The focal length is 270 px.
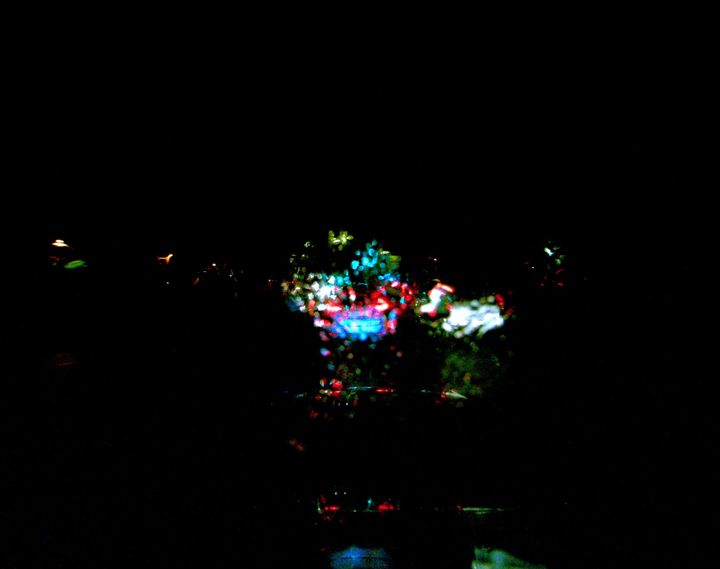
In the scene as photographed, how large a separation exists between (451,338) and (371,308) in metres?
2.34

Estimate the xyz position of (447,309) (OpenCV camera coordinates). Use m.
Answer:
(2.12, 0.68, 6.95)

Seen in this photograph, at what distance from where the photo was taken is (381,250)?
43429mm

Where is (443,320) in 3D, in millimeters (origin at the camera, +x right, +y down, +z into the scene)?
(2020, 956, 6955)

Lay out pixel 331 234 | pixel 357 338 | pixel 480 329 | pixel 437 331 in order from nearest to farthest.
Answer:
1. pixel 357 338
2. pixel 480 329
3. pixel 437 331
4. pixel 331 234

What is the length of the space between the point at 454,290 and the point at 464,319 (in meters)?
0.79

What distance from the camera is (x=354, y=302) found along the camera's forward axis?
20.5 ft

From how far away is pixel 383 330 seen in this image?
6211 mm

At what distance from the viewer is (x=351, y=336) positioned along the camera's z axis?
6172mm

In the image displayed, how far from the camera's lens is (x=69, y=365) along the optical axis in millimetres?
5445

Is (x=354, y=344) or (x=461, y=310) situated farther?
(x=461, y=310)

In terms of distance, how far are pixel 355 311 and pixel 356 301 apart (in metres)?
0.23

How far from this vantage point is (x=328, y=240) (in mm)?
17252

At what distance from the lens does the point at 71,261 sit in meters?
10.0

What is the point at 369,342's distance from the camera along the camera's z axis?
612 cm

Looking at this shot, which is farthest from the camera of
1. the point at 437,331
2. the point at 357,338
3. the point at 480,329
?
the point at 437,331

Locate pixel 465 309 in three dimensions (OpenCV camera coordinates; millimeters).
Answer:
(2580, 680, 6921)

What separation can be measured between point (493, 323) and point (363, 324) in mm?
3426

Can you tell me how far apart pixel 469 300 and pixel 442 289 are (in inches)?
28.8

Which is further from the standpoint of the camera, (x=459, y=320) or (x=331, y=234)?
(x=331, y=234)

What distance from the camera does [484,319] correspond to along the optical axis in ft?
22.6

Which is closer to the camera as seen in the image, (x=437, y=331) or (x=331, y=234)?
(x=437, y=331)

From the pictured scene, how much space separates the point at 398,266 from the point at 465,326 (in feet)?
121
